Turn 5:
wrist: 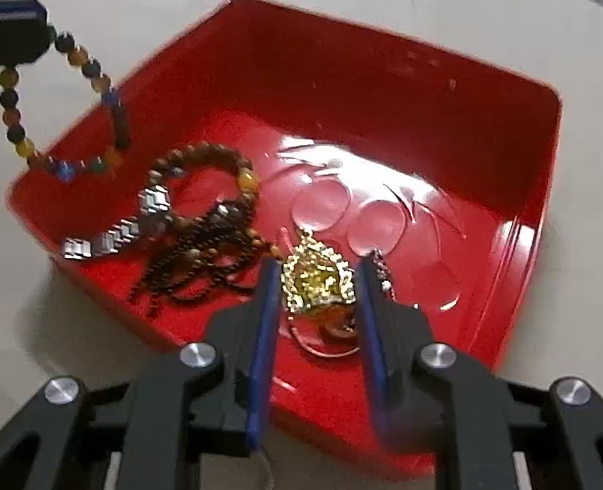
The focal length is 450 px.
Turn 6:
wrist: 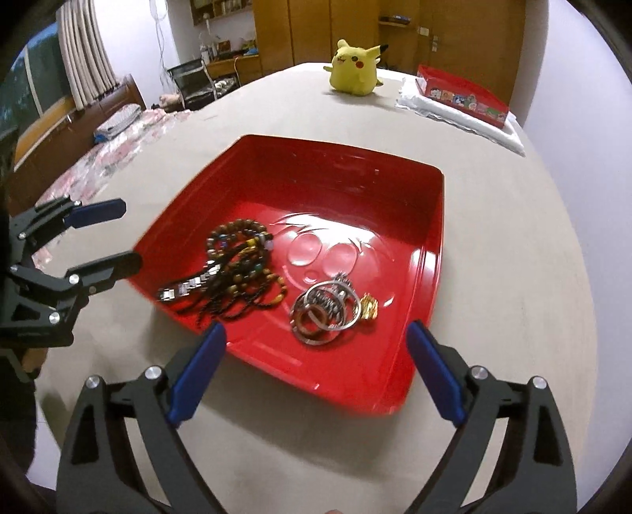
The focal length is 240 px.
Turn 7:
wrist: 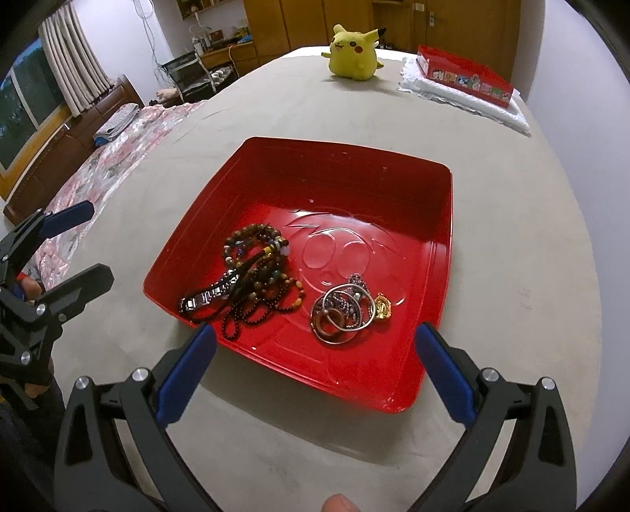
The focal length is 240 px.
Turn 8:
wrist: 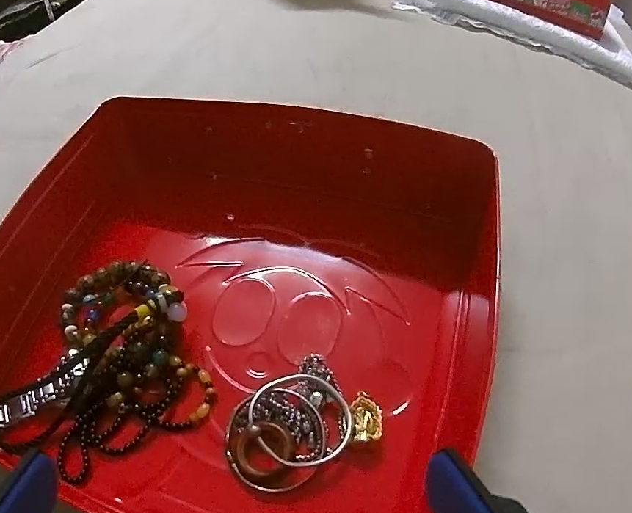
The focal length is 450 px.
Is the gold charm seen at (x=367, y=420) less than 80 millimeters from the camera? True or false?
False.
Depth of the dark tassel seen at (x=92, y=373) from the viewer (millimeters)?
Somewhere near 207 millimeters.
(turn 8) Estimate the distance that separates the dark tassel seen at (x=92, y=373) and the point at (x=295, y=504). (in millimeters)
Approximately 124 millimeters.
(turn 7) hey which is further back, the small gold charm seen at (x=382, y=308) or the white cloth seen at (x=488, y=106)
The white cloth, by depth.
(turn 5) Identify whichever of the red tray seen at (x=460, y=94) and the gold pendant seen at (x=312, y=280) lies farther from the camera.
It's the red tray.
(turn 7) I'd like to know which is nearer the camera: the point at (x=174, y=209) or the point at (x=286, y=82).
The point at (x=174, y=209) is closer.
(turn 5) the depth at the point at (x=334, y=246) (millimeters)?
Somewhere near 262 millimeters.
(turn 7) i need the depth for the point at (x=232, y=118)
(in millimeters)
I'd estimate 453 millimeters.
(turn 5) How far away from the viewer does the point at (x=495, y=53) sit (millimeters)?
Around 356 millimeters.
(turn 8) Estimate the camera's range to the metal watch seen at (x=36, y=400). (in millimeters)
The metal watch seen at (x=36, y=400) sits about 203 millimeters away.
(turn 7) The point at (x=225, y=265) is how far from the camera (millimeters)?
About 265 millimeters.
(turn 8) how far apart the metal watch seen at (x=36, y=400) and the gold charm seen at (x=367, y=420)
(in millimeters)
About 178 millimeters, straight-line.
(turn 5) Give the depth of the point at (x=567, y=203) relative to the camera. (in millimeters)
Roughly 268 millimeters.
